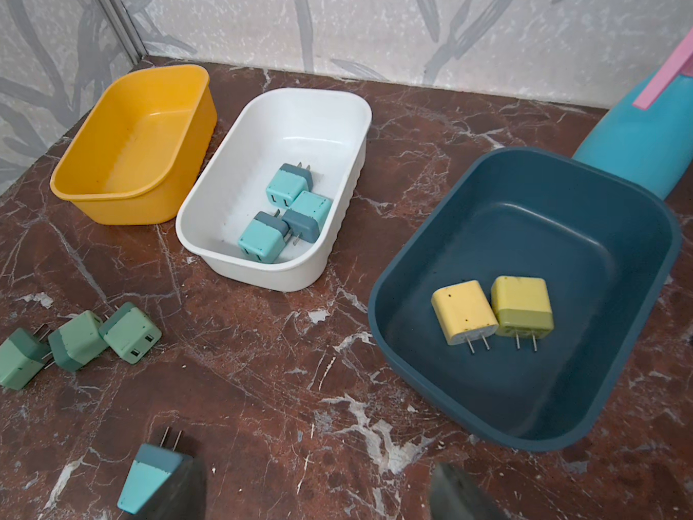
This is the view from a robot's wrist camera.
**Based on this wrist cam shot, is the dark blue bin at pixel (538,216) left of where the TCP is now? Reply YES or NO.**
NO.

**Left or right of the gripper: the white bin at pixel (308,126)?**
The lateral correction needed for the white bin at pixel (308,126) is to the left.

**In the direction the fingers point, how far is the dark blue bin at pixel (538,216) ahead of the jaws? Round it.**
The axial distance from the jaws to the dark blue bin at pixel (538,216) is 29 cm.

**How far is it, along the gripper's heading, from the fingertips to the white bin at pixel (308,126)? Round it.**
Looking down the gripper's axis, the fingertips are behind the white bin at pixel (308,126) by 44 cm.

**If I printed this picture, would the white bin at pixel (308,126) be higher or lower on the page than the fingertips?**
The white bin at pixel (308,126) is higher in the picture.

